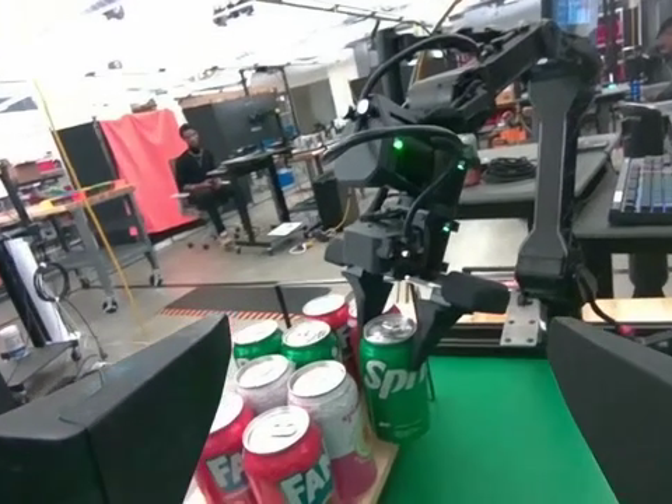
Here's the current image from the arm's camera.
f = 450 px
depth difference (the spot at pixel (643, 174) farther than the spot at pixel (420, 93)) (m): 0.57
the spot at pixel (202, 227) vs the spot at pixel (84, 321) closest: spot at pixel (84, 321)
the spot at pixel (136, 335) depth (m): 3.30
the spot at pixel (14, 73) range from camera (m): 4.85
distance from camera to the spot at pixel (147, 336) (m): 3.23
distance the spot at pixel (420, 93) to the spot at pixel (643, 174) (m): 0.84
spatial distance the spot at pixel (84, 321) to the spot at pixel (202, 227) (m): 2.56
